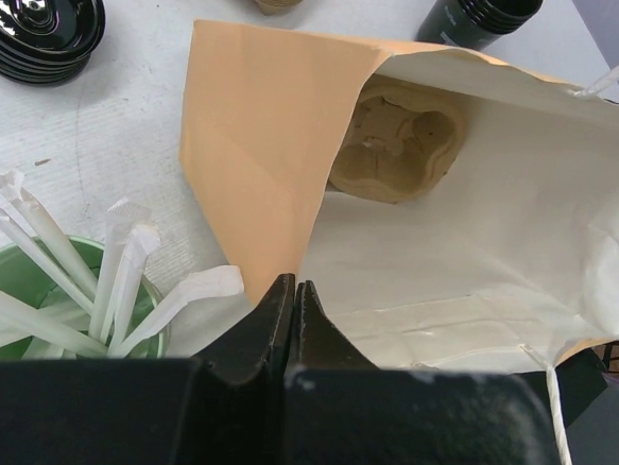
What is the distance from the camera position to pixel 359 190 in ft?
1.22

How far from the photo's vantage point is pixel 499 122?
30.3 centimetres

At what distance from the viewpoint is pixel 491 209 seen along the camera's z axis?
322 mm

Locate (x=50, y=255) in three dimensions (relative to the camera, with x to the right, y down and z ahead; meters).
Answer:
(-0.135, 0.012, 0.215)

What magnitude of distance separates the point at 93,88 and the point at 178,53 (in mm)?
87

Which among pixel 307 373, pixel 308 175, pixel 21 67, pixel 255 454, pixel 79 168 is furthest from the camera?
pixel 79 168

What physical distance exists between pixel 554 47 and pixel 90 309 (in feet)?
2.12

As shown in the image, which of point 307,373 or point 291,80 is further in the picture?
point 291,80

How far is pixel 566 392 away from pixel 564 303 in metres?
0.28

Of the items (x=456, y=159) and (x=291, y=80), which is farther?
(x=456, y=159)

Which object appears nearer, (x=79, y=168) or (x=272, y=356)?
(x=272, y=356)

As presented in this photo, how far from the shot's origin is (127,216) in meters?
0.16

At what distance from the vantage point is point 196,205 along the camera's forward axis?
0.39m

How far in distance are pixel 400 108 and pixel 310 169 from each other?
0.24 metres

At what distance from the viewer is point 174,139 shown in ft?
1.29

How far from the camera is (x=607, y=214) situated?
0.819 ft

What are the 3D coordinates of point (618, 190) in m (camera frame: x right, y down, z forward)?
(0.183, -0.025, 0.245)

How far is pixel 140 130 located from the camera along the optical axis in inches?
15.12

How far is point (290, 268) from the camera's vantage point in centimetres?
14.9

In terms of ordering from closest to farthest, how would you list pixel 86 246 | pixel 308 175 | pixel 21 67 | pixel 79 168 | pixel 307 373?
pixel 307 373
pixel 308 175
pixel 86 246
pixel 21 67
pixel 79 168

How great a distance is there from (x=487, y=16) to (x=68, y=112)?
1.302 ft

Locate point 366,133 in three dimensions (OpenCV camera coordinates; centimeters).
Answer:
(5.0, -8.6, 36.3)

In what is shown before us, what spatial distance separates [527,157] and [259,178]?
0.21 m
